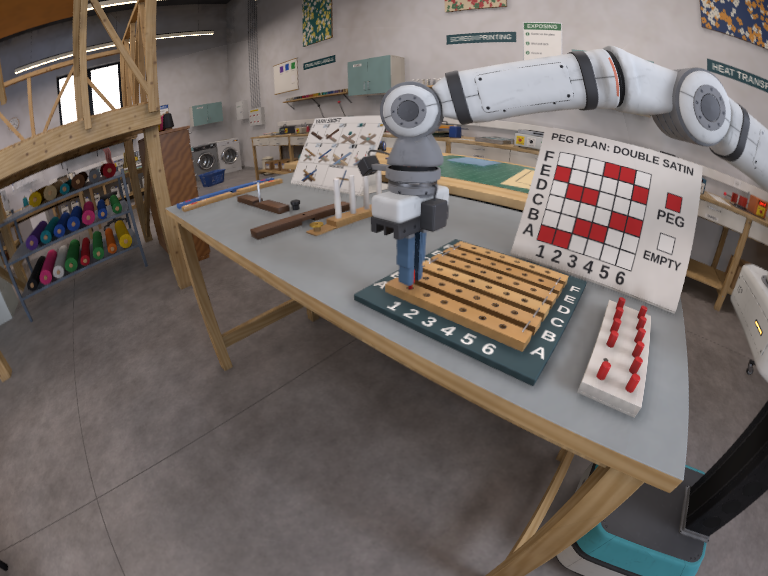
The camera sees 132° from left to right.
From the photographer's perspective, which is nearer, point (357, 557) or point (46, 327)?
point (357, 557)

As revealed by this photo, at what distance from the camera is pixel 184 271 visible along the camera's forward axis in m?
2.26

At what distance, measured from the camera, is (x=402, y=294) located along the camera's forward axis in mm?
484

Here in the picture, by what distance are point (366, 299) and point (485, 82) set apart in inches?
13.13

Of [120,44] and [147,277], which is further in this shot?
[147,277]

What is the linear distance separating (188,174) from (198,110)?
582.3 centimetres

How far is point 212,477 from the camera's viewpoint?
1.02 meters

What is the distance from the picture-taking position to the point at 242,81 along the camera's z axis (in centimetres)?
634.2

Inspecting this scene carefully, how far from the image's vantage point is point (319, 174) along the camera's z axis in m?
1.20

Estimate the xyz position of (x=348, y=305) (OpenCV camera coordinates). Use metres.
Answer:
(-0.053, 0.026, 0.497)

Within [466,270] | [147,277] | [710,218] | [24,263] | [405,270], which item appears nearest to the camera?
[405,270]

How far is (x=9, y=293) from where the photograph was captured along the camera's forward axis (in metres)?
1.91

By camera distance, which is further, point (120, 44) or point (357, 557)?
point (120, 44)

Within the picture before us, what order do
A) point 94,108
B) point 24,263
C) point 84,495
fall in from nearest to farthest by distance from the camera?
point 84,495
point 24,263
point 94,108

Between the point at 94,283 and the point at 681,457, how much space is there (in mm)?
3901

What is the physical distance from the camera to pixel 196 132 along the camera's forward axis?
6.74 meters

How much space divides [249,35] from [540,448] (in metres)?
8.53

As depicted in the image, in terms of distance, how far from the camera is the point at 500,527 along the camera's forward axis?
862 mm

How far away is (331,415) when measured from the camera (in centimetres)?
133.0

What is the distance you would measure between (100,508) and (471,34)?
4896 mm

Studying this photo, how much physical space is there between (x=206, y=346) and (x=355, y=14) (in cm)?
491.8

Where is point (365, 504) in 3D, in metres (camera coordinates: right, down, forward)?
(-0.064, 0.744, 0.974)

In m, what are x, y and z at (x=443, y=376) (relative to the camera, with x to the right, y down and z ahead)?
(0.071, 0.106, 0.383)
